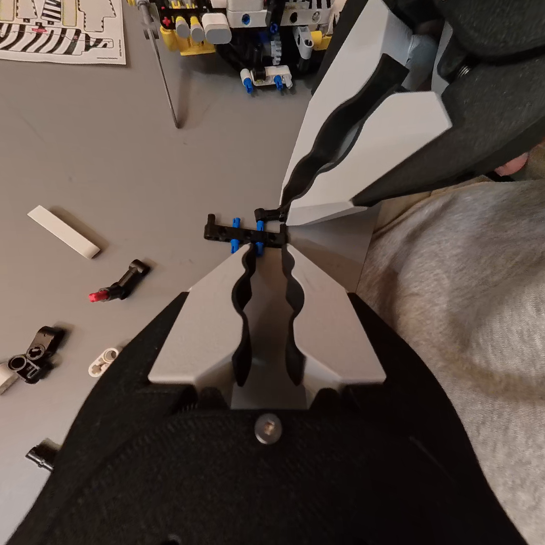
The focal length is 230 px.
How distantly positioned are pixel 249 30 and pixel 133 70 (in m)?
0.087

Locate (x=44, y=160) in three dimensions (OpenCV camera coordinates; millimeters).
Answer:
(-137, -68, 138)

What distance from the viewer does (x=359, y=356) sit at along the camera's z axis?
0.230ft

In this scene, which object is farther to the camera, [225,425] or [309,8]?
[309,8]

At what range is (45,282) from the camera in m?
0.124

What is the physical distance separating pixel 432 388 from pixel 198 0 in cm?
23.0

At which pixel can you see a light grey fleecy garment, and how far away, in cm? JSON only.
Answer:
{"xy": [460, 309], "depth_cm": 13.3}

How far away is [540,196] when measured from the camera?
149mm

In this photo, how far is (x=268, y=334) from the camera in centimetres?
14.4

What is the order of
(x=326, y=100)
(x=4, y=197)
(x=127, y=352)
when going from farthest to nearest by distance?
(x=4, y=197) > (x=326, y=100) > (x=127, y=352)

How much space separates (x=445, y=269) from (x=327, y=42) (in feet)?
0.610

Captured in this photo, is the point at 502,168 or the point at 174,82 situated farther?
the point at 174,82

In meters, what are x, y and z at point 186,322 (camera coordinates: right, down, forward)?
(-0.031, 0.018, 0.081)

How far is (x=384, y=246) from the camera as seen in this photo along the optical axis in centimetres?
18.4

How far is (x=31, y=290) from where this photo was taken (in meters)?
0.122

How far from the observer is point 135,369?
6.6cm

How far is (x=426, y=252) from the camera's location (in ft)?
0.545

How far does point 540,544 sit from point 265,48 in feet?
0.951
